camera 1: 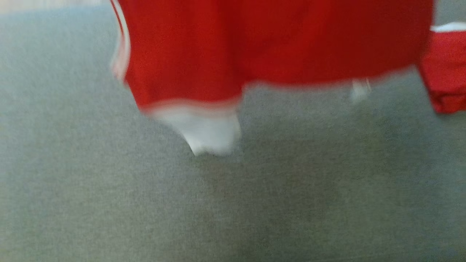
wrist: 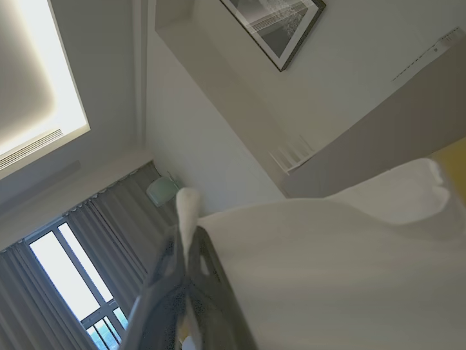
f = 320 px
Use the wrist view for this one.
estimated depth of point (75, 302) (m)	3.09
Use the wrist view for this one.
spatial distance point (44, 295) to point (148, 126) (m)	2.10
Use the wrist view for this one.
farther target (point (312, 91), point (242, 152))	point (242, 152)
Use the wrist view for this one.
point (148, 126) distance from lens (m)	3.22
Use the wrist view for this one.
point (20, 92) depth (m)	2.14
